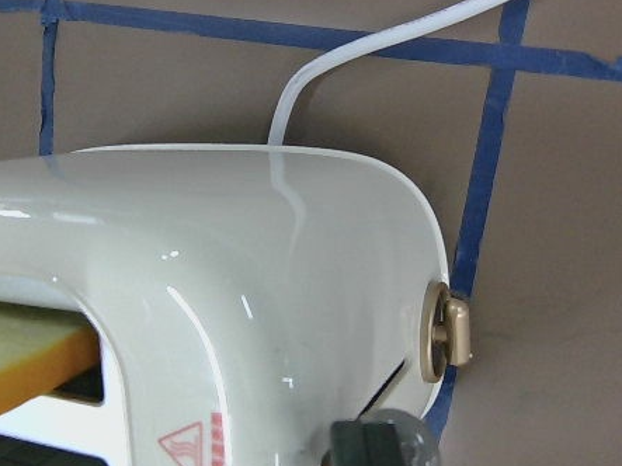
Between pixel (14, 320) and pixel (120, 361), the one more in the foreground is pixel (120, 361).
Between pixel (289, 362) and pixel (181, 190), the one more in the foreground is pixel (289, 362).
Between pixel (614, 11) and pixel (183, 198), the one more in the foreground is pixel (183, 198).
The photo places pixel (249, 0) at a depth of 12.0 in.
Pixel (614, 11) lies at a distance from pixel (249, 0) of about 6.3 in.
